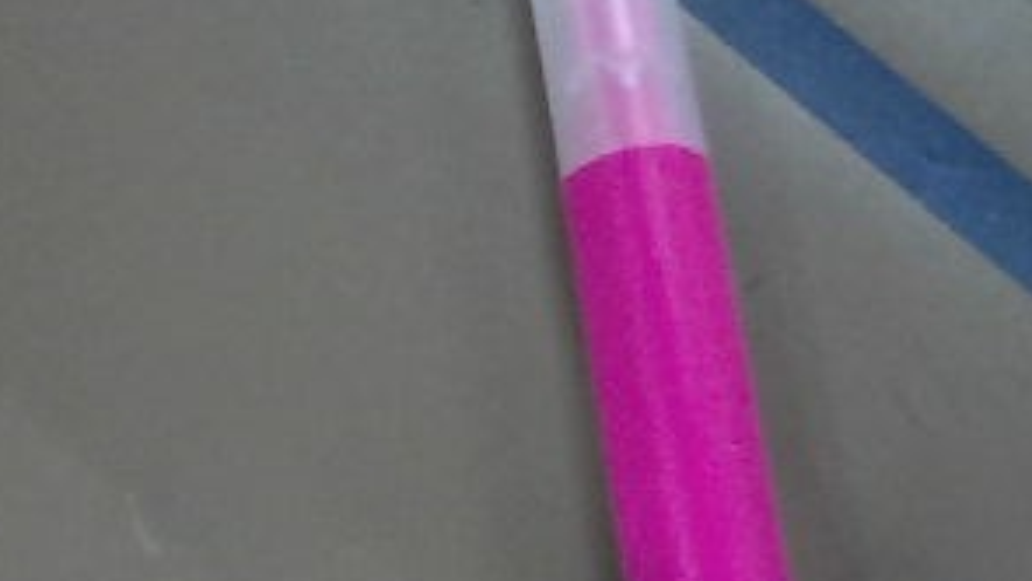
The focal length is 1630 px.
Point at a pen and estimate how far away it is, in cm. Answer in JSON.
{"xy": [683, 442], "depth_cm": 15.5}
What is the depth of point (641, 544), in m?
0.154
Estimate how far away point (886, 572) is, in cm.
16.3
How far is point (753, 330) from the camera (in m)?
0.171
